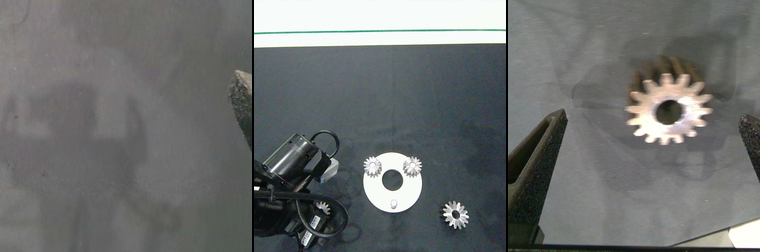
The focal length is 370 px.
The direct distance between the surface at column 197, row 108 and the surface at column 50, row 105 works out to 13.0 centimetres.
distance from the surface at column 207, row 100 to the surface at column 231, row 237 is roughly 12.6 centimetres
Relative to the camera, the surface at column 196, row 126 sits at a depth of 34.9 centimetres.
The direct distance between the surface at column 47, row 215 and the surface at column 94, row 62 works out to 14.4 centimetres.
